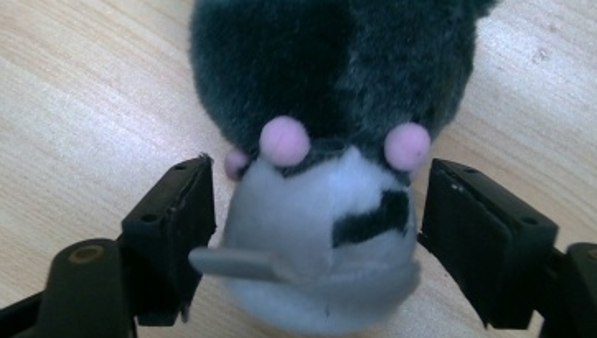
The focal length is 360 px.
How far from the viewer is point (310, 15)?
0.255 ft

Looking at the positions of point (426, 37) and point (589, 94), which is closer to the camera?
point (426, 37)

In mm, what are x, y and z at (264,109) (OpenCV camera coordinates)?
(-8, -14, 84)

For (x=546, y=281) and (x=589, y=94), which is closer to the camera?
(x=546, y=281)

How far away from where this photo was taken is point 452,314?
12.8cm

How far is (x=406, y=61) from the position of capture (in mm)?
79

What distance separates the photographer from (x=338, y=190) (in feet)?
0.261

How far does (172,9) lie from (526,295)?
0.127 metres

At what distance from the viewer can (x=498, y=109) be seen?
0.118m

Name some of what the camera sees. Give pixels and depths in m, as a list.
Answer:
- small plush toy (329, 137): 0.082 m

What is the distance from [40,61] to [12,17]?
0.018m

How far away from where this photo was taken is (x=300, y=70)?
80 millimetres

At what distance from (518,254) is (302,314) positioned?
4.7cm

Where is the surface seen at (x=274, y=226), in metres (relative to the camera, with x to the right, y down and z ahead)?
(-0.005, 0.012, 0.073)

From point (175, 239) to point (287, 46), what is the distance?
0.156 ft

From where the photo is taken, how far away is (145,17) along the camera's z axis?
0.396ft

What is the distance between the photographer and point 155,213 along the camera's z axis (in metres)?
0.068

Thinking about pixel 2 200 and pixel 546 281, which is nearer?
pixel 546 281
